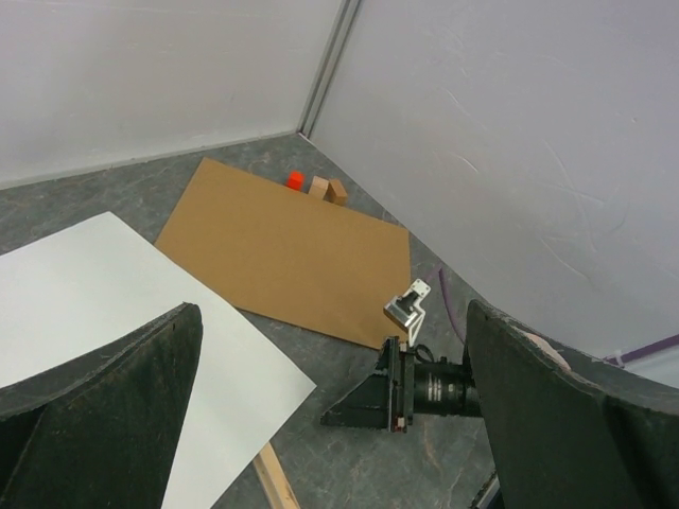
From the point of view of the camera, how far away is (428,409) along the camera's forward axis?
50.1cm

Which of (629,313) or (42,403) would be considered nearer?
(42,403)

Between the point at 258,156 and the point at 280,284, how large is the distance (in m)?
0.33

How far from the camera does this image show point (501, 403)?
0.12 m

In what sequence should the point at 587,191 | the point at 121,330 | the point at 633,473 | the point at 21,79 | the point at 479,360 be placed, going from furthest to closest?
the point at 587,191 → the point at 21,79 → the point at 121,330 → the point at 479,360 → the point at 633,473

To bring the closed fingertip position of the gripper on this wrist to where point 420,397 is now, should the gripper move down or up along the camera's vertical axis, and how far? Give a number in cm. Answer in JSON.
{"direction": "down", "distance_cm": 13.6}

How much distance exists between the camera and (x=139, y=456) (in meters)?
0.10

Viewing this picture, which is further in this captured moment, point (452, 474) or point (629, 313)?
point (629, 313)

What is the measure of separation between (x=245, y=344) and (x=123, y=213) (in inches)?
10.70

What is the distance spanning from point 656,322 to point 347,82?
2.297 ft

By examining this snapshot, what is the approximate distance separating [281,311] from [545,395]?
569 mm

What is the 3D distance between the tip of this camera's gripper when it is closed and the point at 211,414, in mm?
421

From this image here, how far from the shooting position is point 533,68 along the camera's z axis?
27.67 inches

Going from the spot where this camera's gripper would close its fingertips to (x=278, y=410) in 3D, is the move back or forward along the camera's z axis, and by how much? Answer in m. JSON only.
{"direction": "forward", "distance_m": 0.395}

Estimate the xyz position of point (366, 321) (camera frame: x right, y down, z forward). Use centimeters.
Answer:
(4.0, 10.2, 69.3)

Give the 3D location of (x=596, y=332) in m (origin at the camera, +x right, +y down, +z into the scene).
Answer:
(0.429, 0.130, 0.763)

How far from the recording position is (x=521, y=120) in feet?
2.42

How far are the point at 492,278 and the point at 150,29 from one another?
698mm

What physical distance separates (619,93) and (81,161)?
797 millimetres

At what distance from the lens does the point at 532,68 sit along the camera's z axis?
70.4 cm

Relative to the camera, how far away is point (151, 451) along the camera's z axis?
108 mm

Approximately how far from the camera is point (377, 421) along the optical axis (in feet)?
1.60

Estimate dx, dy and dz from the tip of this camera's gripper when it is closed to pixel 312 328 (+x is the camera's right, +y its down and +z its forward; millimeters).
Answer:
(-36, 85, 497)

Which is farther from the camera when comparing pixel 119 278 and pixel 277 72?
pixel 277 72

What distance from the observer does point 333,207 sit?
859 millimetres

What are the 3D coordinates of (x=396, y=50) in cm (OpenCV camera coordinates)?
(10.4, -37.7, 84.6)

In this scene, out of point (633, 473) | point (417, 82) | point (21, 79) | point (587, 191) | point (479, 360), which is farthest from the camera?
point (417, 82)
